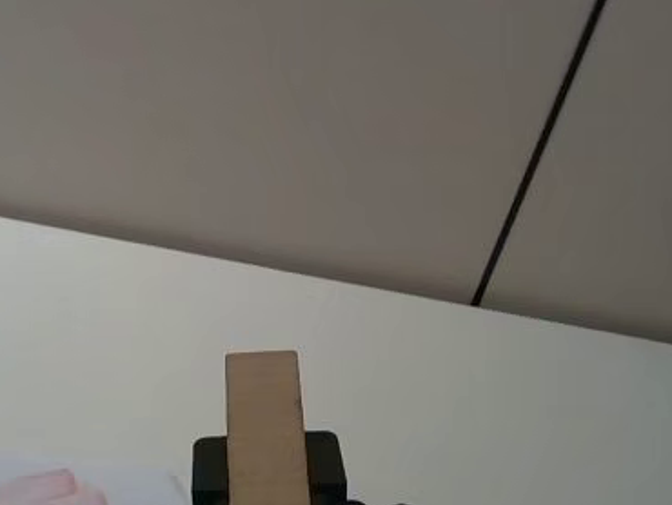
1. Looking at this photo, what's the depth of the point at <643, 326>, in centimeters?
roughly 42.1 centimeters
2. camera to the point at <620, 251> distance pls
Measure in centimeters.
roughly 39.4 centimeters
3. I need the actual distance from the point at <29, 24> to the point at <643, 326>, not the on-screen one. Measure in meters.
roughly 0.367 meters
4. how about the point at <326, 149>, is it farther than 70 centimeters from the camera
nope
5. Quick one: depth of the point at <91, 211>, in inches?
roughly 15.8 inches
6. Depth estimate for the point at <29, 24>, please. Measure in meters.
roughly 0.340 meters
